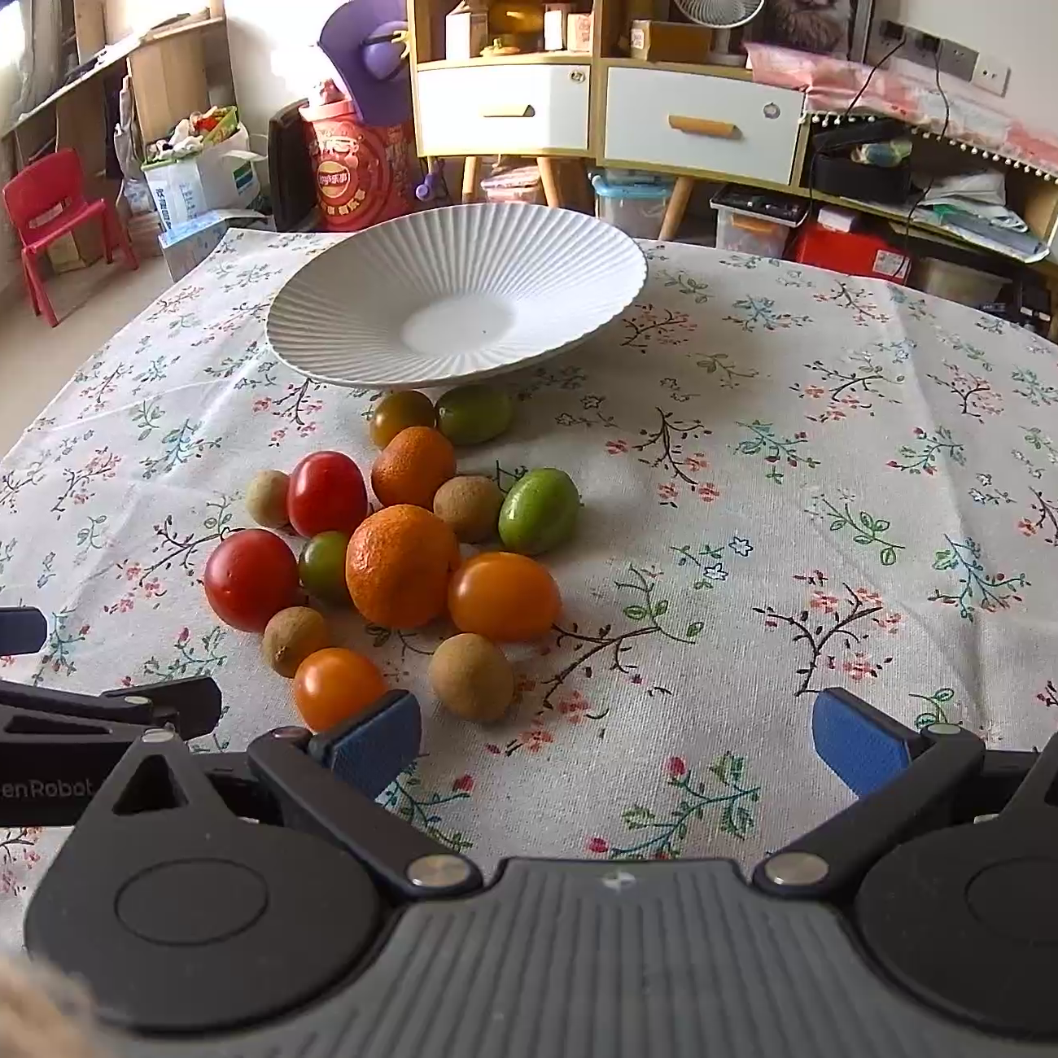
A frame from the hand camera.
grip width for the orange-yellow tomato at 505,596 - 3.6 cm
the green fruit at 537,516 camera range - 21.8 cm
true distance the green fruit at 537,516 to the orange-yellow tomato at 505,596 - 3.8 cm
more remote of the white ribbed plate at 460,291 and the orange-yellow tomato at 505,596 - the white ribbed plate
